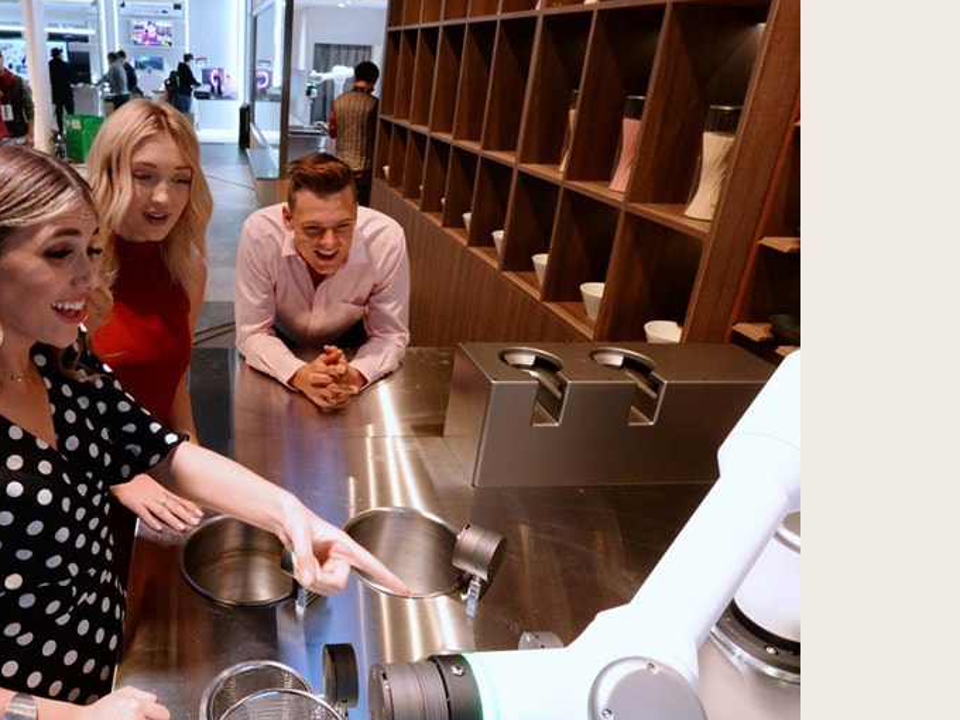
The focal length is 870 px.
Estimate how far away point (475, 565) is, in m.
1.311
